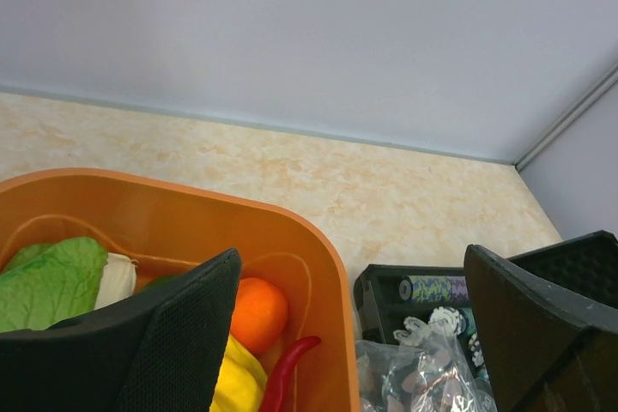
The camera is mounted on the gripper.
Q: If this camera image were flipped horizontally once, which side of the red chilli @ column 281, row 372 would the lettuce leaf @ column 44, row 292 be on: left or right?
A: Right.
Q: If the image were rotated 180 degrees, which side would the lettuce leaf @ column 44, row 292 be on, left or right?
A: Right.
